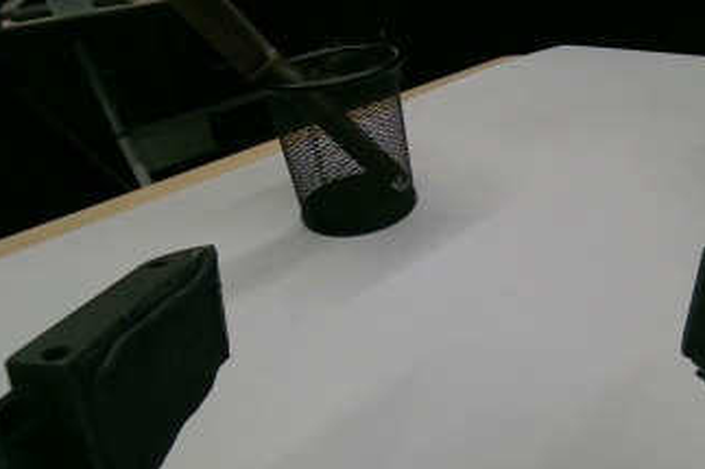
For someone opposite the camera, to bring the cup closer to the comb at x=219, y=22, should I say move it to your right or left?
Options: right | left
right
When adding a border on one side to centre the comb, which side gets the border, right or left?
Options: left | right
left
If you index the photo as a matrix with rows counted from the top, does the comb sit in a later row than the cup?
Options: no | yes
no
